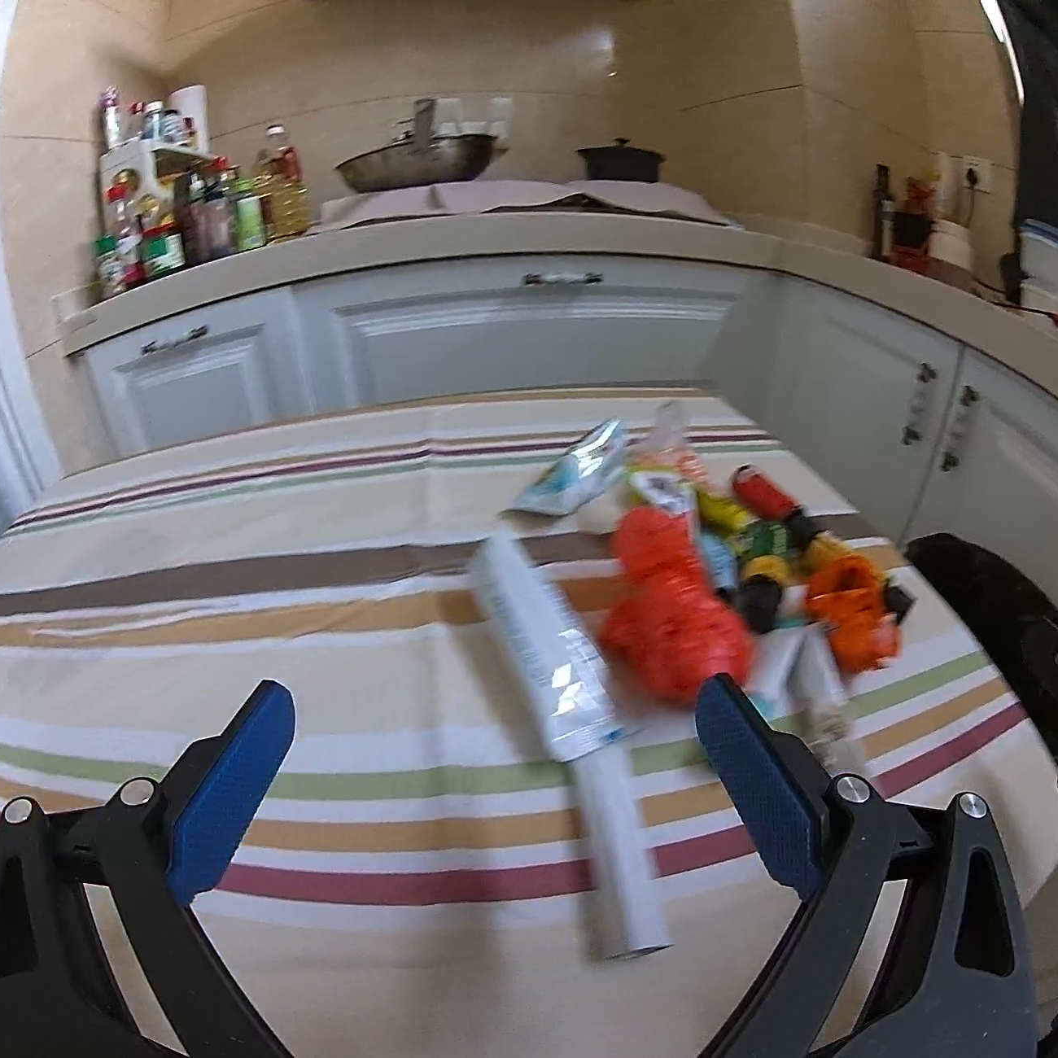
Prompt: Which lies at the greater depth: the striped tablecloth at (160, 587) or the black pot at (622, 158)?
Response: The black pot.

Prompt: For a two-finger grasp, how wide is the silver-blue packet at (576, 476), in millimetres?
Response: Probably around 33 millimetres.

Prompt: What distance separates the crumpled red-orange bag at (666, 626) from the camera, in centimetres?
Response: 17.4 centimetres or so.

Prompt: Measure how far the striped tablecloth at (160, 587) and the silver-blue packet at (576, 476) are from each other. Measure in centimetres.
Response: They're about 26.4 centimetres apart.

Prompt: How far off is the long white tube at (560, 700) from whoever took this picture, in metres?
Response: Roughly 0.175 metres.

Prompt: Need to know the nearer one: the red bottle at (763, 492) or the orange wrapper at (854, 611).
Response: The orange wrapper sits closer.

